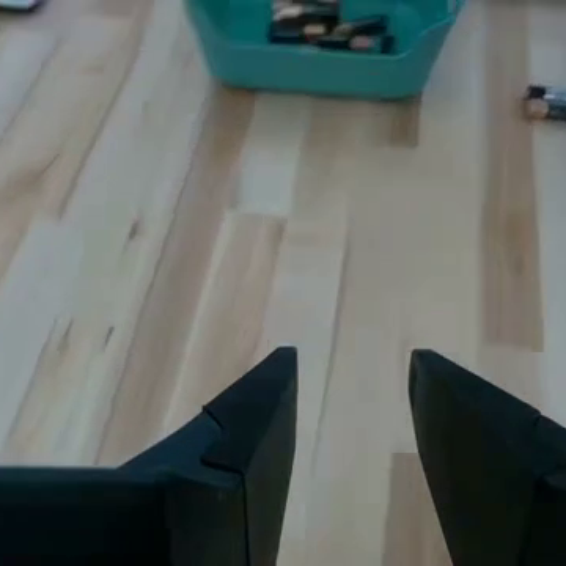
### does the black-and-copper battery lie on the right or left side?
right

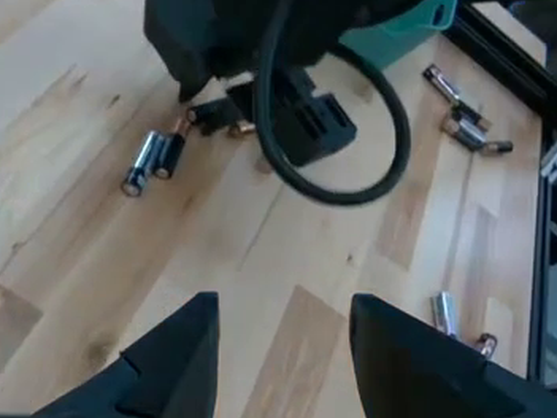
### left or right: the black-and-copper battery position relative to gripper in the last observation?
left

